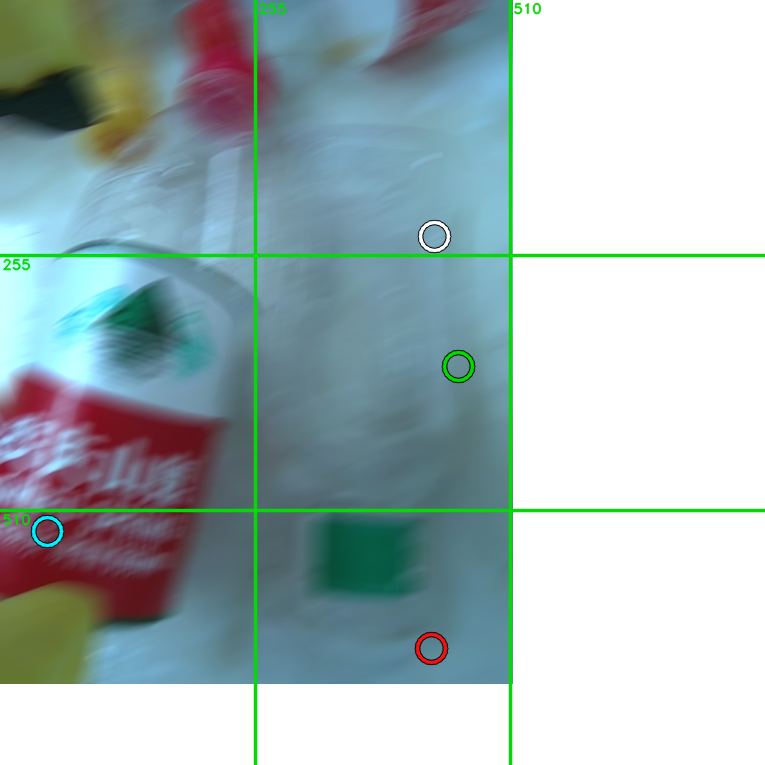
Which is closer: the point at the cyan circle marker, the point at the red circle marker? The point at the cyan circle marker
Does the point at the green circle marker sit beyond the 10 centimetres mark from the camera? Yes
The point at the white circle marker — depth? 15.6 centimetres
